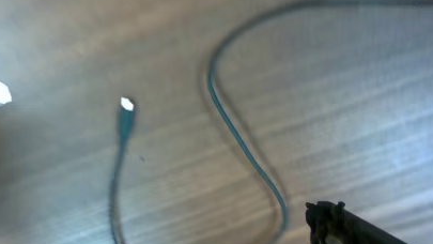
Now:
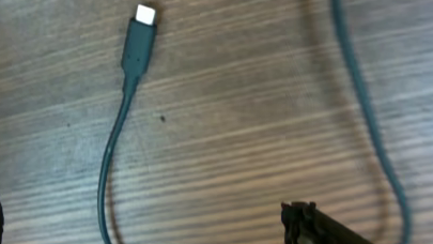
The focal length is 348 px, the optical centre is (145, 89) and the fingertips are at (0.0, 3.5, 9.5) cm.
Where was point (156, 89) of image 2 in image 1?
[136, 142]
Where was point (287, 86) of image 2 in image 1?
[202, 134]
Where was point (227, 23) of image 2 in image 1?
[167, 105]
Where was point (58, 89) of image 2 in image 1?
[82, 148]
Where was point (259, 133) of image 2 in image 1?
[195, 162]
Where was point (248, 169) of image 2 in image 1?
[194, 185]
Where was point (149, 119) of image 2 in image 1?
[134, 160]
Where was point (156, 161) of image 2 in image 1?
[141, 185]
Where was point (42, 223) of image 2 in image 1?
[74, 239]
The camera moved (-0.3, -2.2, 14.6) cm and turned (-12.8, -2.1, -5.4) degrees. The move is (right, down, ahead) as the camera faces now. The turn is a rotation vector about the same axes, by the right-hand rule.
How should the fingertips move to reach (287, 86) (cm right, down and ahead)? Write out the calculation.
Match in image 1: (202, 134)
Lens distortion: small
Without the rotation = (202, 134) rotated by (12.8, 2.1, 5.4) degrees = (214, 62)
Parallax in x = 214 - 287 = -73 px
Pixels from centre = 214 - 145 = 69 px
Depth = (focal length * move right - pixels from centre * move ahead) / parallax = (348 * (-0.3) - 69 * 14.6) / (-73) = (-104.4 - 1007.4) / (-73) = -1111.8 / (-73) = 15.2 cm
Right of the camera = (x - centre x) * depth / focal length = (287 - 145) * 15.2 / 348 = 6.2 cm
Down from the camera = (y - centre y) * depth / focal length = (86 - 89) * 15.2 / 348 = -0.1 cm
From the fingertips = (right, down, depth) - fingertips = (6.2, -0.1, 15.2) - (0.0, 3.5, 9.5) = (6.2, -3.6, 5.7) cm
Between the fingers? no
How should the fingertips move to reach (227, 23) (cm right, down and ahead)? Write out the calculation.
Match in image 1: (167, 105)
Lens distortion: small
Without the rotation = (167, 105) rotated by (12.8, 2.1, 5.4) degrees = (182, 29)
Parallax in x = 182 - 227 = -45 px
Pixels from centre = 182 - 145 = 37 px
Depth = (focal length * move right - pixels from centre * move ahead) / parallax = (348 * (-0.3) - 37 * 14.6) / (-45) = (-104.4 - 540.2) / (-45) = -644.6 / (-45) = 14.3 cm
Right of the camera = (x - centre x) * depth / focal length = (227 - 145) * 14.3 / 348 = 3.4 cm
Down from the camera = (y - centre y) * depth / focal length = (23 - 89) * 14.3 / 348 = -2.7 cm
From the fingertips = (right, down, depth) - fingertips = (3.4, -2.7, 14.3) - (0.0, 3.5, 9.5) = (3.4, -6.2, 4.8) cm
Between the fingers? no
